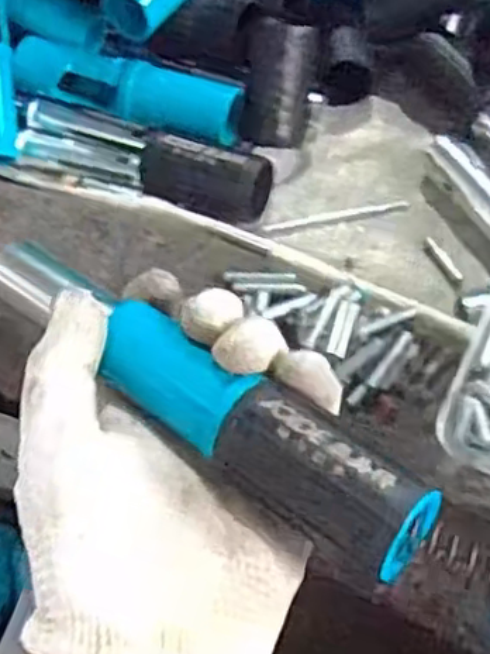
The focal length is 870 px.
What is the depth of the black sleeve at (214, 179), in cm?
42.3
